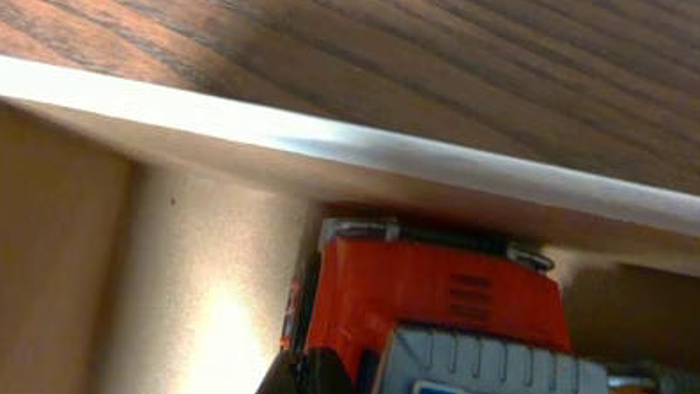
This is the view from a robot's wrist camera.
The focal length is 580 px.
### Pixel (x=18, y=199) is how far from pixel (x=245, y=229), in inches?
Around 2.9in, point to point.

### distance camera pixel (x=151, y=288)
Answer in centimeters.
Roughly 15.3cm.

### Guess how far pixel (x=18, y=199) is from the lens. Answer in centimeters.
About 8.9cm from the camera.

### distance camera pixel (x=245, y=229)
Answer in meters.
0.157m, roughly.

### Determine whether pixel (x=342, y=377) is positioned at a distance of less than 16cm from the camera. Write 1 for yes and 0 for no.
1

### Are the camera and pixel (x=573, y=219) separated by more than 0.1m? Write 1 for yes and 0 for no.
0

